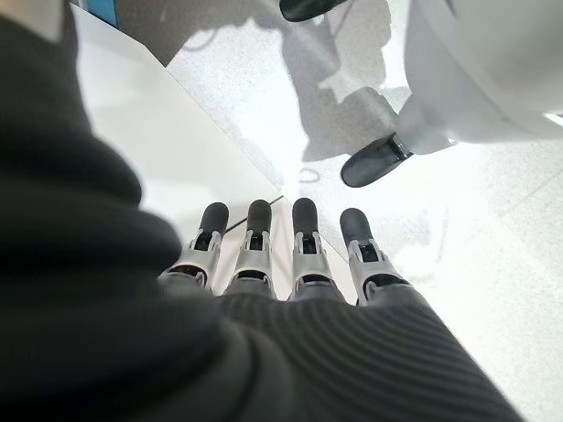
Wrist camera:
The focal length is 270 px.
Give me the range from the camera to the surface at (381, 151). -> 48.0 cm
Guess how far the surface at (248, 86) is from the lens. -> 55.6 cm
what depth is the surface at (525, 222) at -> 49.6 cm
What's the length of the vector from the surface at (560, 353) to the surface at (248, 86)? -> 76.7 cm
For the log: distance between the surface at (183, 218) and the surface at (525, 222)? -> 56.7 cm
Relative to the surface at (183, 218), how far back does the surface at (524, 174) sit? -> 26.5 cm
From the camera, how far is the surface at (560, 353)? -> 51.2 cm
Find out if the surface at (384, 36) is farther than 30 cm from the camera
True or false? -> True
